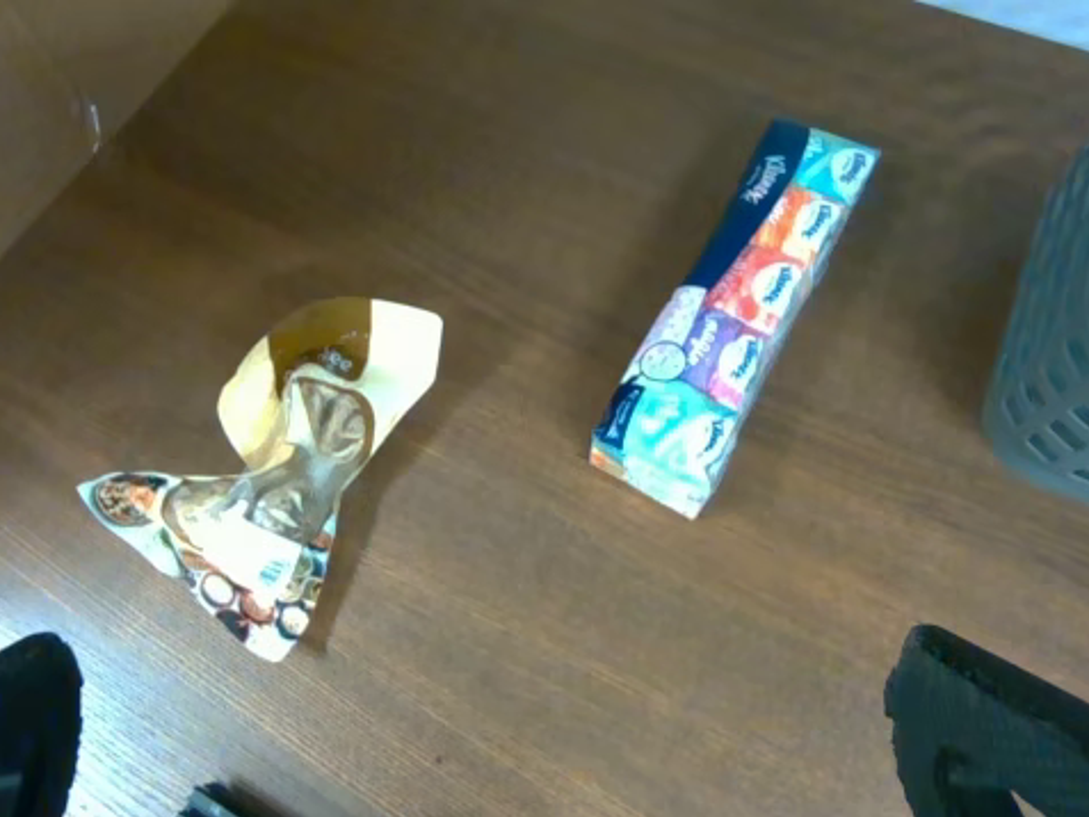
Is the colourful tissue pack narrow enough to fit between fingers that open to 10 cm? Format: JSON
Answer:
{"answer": true}
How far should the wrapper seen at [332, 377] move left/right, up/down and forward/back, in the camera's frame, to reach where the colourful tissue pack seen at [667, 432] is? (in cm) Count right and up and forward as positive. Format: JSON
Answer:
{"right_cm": 19.1, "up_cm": -3.1, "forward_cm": -3.9}
